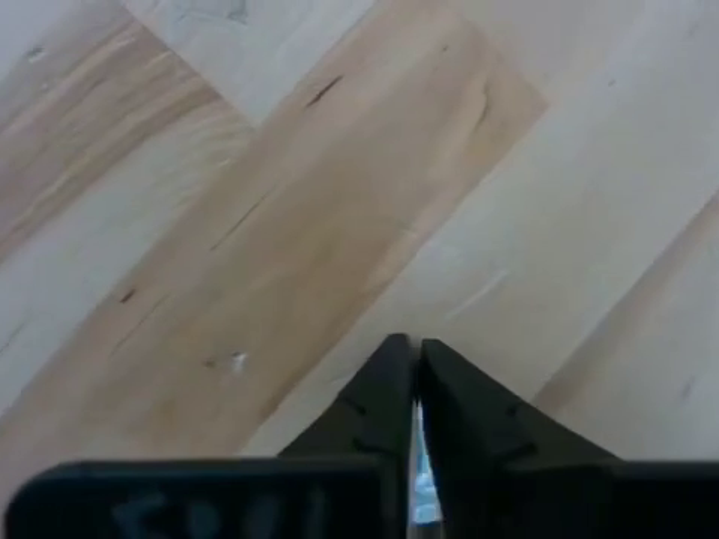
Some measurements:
the surface at 51,342 distance from viewpoint	10.2 centimetres
3D distance between the surface at 522,363 and the surface at 93,502	9.2 centimetres
depth reading for the surface at 192,325	10.4 centimetres
nearest pick (the surface at 718,390, the surface at 93,502)	The surface at 93,502
